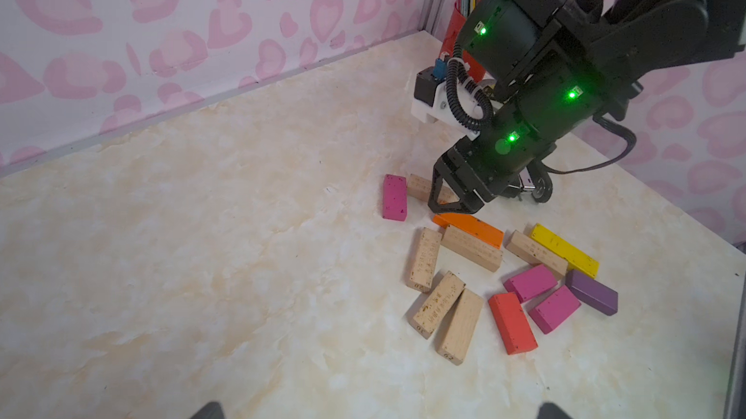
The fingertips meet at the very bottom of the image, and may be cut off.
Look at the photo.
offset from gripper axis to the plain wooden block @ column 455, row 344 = 7.5 centimetres to the right and 15.0 centimetres down
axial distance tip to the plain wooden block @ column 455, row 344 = 18.0 centimetres
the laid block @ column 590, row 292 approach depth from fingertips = 25.6 centimetres
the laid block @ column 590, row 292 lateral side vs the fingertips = right
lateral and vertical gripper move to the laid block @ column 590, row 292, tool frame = 25.4 centimetres to the right and 14.6 centimetres down
